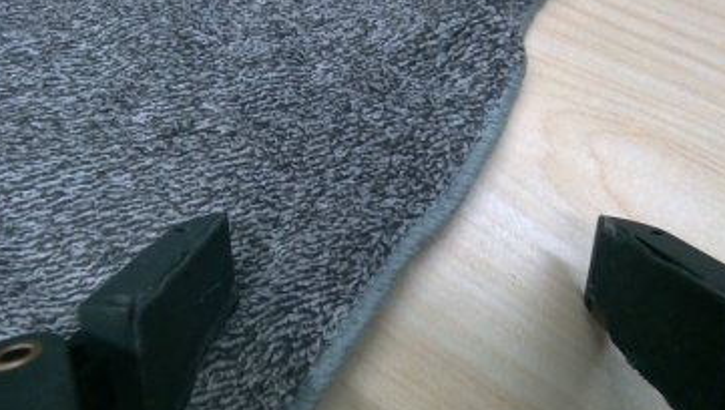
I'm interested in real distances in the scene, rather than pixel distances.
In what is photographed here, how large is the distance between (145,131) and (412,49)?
0.233 feet

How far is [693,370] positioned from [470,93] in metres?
0.08

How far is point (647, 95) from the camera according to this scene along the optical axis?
0.400ft

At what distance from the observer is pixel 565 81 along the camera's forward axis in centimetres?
12.5

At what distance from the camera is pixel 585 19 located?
0.439 feet

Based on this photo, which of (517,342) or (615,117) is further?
(615,117)

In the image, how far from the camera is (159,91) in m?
0.11

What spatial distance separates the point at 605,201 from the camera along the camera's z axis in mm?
110

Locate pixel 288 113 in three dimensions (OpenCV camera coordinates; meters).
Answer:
(-0.018, -0.022, 0.105)

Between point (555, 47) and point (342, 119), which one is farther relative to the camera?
point (555, 47)

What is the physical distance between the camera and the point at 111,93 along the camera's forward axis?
0.11 m

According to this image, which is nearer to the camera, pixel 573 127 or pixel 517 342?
pixel 517 342

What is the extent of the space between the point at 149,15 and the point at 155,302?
0.325 ft

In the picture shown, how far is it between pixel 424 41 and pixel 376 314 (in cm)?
7.4

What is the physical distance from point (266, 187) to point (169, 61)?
0.05 metres

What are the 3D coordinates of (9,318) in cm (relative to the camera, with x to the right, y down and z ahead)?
(-7.0, 2.3, 8.7)

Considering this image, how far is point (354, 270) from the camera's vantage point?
0.286 ft

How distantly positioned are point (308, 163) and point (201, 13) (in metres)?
0.06

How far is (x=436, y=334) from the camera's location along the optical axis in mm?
98

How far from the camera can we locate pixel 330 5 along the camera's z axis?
4.89 inches

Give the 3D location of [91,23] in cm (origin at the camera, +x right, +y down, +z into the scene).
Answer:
(-7.7, -5.2, 12.5)
